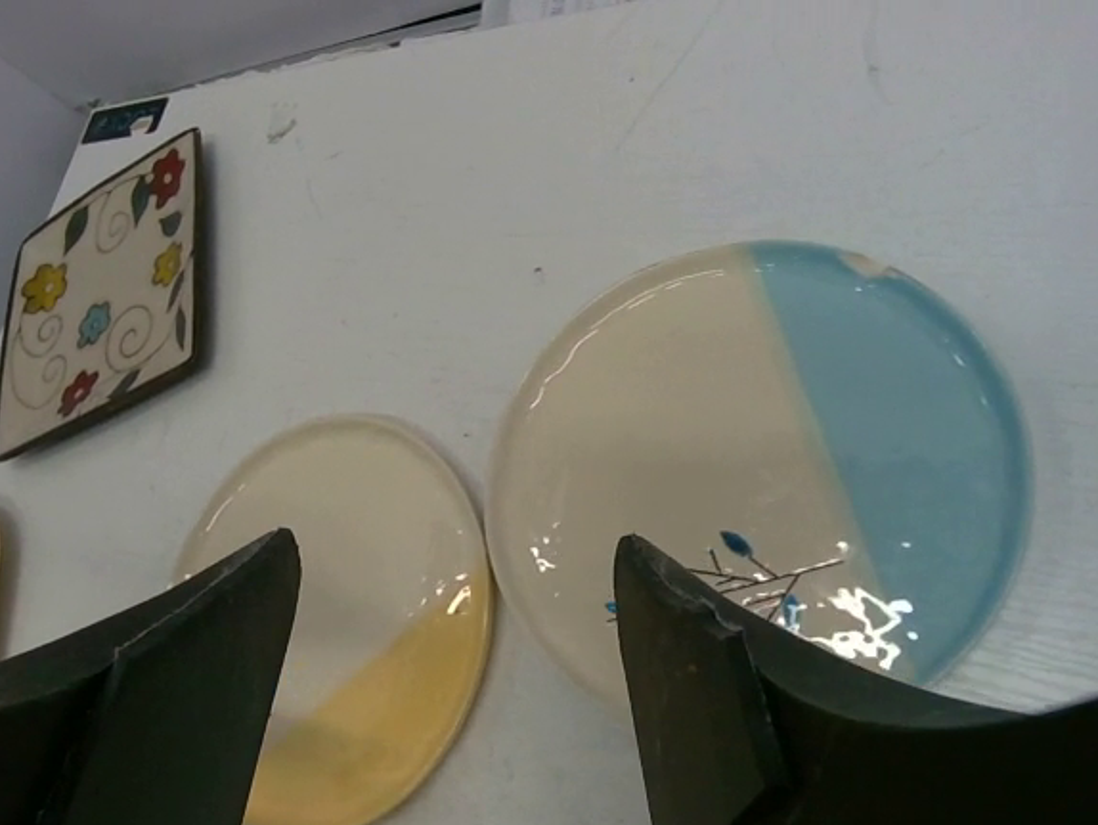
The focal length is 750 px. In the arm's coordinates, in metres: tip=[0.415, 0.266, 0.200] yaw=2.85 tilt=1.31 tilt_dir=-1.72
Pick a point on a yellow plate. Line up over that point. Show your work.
Yellow plate: pixel (391, 642)
Spot straight below the gripper: (685, 666)
Gap right in the image ≈ -0.141 m
Gap up in the image ≈ 0.019 m
Image right, in the arm's axes = (cos(yaw), sin(yaw)) = (cos(2.85), sin(2.85)) = (-0.958, 0.287)
Image up, in the arm's axes = (-sin(yaw), cos(yaw)) = (-0.287, -0.958)
Move = gap right × image right + gap up × image up = -0.141 × (-0.958, 0.287) + 0.019 × (-0.287, -0.958) = (0.130, -0.059) m
New position = tip + move = (0.415, 0.266) + (0.130, -0.059) = (0.545, 0.207) m
Distance to move = √(0.130² + (-0.059)²) = 0.143 m
Lined up to begin with (within 0.02 m)? 0.143 ≥ 0.02, so no
